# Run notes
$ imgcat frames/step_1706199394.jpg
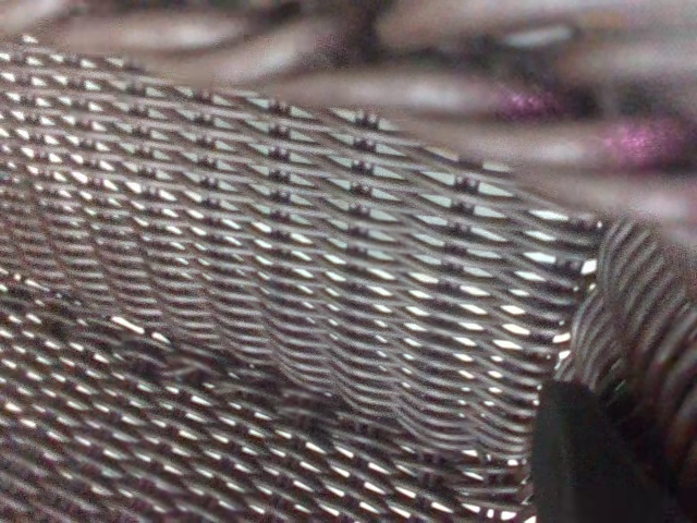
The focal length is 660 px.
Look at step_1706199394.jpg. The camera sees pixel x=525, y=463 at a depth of 20.2 cm.
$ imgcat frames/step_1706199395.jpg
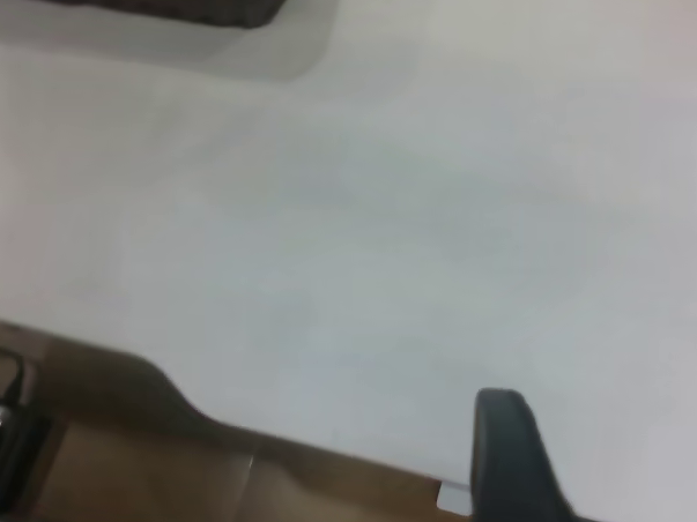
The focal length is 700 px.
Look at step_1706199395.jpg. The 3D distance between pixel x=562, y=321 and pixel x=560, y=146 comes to 11.7 cm.
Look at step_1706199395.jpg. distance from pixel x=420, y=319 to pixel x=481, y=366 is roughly 4.5 cm
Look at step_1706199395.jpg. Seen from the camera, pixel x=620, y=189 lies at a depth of 44.8 cm.
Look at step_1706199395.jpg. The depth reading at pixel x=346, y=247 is 43.3 cm.
